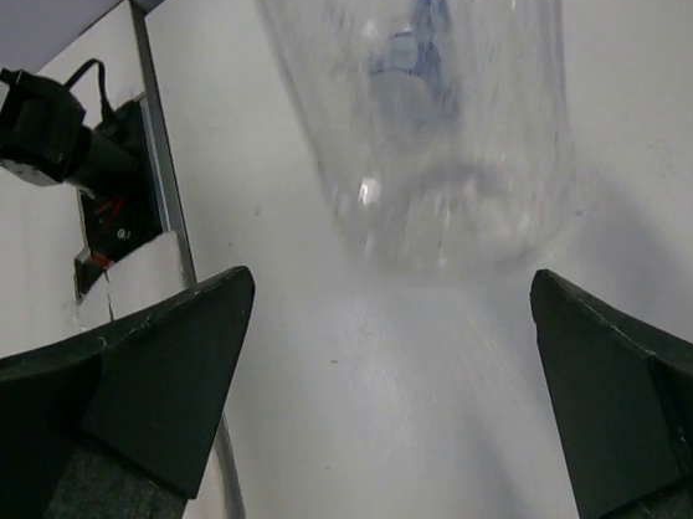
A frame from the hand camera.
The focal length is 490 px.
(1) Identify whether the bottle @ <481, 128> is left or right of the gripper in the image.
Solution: The answer is right.
